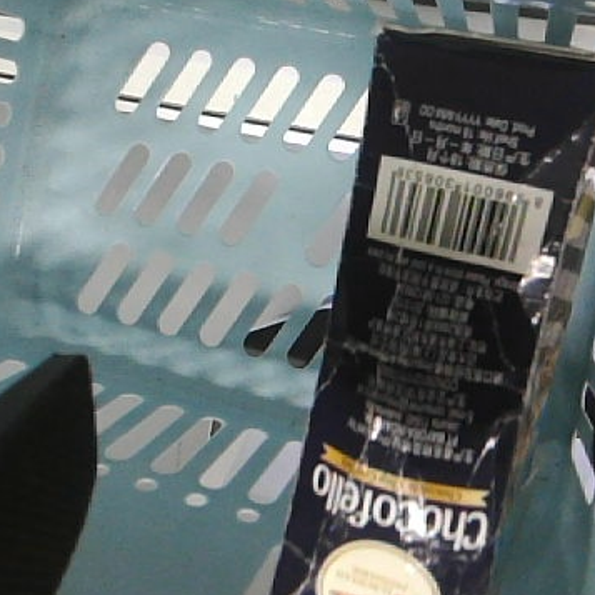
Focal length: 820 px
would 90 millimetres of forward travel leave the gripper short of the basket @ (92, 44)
yep
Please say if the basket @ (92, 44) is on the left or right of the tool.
That's left.
